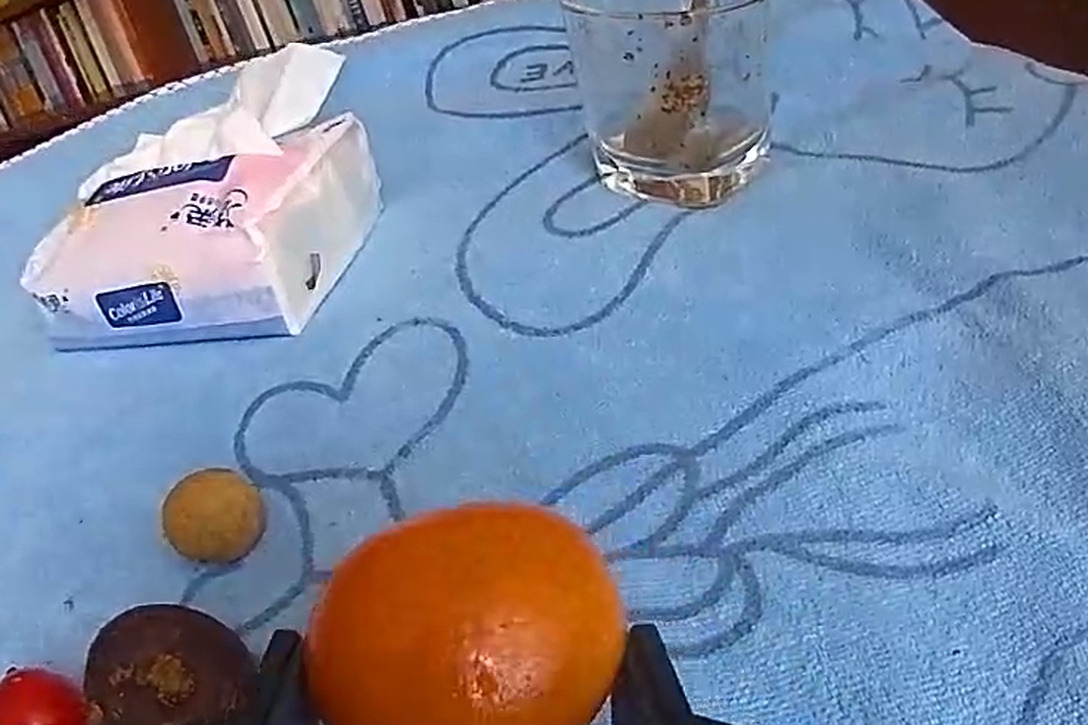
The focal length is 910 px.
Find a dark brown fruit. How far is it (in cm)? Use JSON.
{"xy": [164, 684], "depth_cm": 18.8}
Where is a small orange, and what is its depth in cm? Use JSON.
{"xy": [464, 647], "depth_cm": 10.2}
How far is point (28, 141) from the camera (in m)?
1.788
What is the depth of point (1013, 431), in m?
0.192
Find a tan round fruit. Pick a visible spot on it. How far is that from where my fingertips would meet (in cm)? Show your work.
Where the fingertips would meet: at (471, 669), depth ≈ 12.9 cm
Tan round fruit: at (213, 516), depth ≈ 23.3 cm
Ahead = object depth - fingertip depth = 23.3 - 12.9 = 10.4 cm
Right of the fingertips ≈ -6.7 cm
Down from the fingertips ≈ -1.1 cm
Straight-line distance = sqrt(ahead^2 + right^2 + down^2) = sqrt(10.4^2 + (-6.7)^2 + (-1.1)^2) = 12.4 cm
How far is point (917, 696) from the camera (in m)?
0.157
